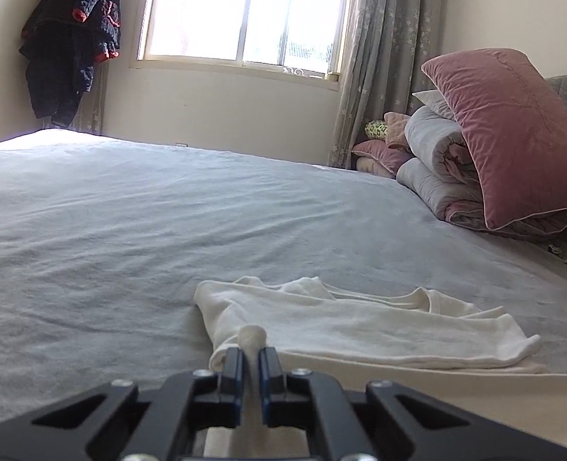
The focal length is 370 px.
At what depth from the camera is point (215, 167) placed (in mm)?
1101

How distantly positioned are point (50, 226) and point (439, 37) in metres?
2.763

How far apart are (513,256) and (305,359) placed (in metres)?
0.731

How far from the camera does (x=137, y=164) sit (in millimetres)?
996

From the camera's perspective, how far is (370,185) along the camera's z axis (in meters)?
1.277

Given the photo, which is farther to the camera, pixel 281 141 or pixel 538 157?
pixel 281 141

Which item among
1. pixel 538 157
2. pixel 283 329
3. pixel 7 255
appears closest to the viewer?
pixel 283 329

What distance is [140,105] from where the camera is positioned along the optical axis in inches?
93.83

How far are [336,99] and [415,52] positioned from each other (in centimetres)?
68.5

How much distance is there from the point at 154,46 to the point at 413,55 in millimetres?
1826

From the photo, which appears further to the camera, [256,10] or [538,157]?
[256,10]

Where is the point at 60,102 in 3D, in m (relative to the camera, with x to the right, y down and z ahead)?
(-1.335, -0.826, 1.899)

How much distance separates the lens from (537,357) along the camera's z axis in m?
0.352

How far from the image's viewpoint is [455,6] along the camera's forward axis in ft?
6.840

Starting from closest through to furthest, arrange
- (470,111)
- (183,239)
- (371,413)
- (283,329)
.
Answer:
1. (371,413)
2. (283,329)
3. (183,239)
4. (470,111)

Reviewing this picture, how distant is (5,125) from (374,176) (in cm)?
211.8

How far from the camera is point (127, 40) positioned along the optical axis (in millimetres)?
2229

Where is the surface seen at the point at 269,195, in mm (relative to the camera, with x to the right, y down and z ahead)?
(-32, -81, 860)

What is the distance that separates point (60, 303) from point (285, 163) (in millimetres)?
1204

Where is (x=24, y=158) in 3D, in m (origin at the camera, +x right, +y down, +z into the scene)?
(-0.760, -0.235, 0.901)

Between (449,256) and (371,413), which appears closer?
(371,413)

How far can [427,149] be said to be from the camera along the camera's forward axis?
1.060 m

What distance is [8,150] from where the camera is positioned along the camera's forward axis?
1.011m
